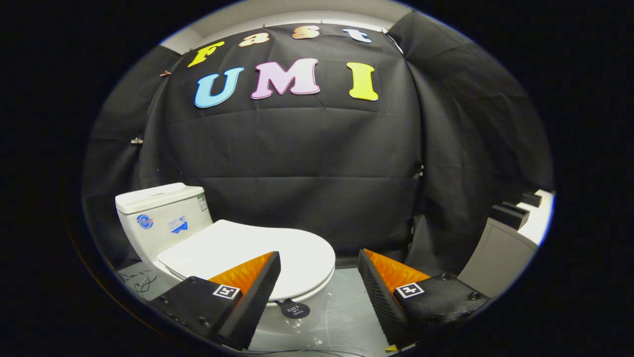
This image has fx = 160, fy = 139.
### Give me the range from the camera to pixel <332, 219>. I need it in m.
0.800 meters

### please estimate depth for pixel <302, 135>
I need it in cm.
73.4 centimeters

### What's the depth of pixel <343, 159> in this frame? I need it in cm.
76.6 centimeters

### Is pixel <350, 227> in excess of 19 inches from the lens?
yes

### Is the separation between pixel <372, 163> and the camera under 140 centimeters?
yes

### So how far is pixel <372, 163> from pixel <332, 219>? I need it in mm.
382 millimeters

